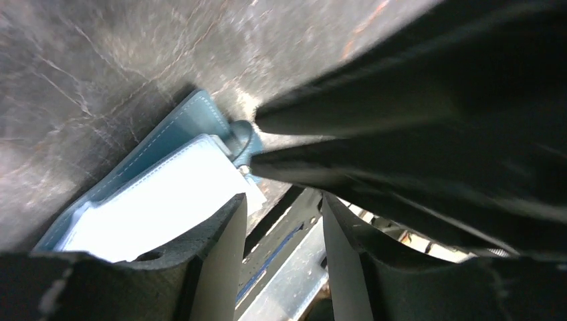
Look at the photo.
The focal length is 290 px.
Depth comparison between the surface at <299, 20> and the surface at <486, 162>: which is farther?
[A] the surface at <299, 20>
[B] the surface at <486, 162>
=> A
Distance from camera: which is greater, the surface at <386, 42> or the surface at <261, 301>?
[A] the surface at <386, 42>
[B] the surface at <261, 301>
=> B
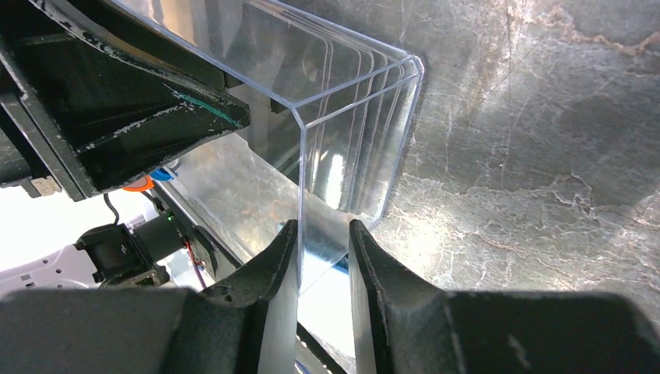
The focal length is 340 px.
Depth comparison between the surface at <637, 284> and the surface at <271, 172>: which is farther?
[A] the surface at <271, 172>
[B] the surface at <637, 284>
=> A
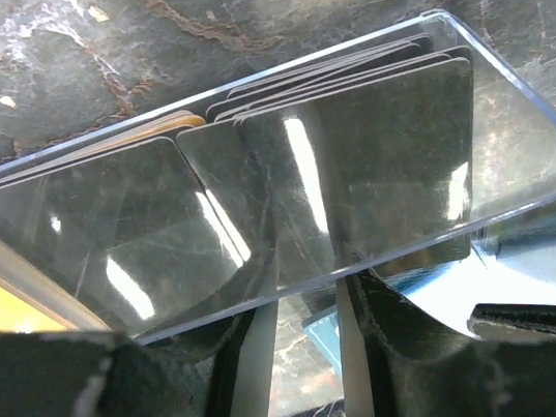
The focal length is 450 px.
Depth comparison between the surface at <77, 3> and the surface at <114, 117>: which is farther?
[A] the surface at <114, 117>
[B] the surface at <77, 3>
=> A
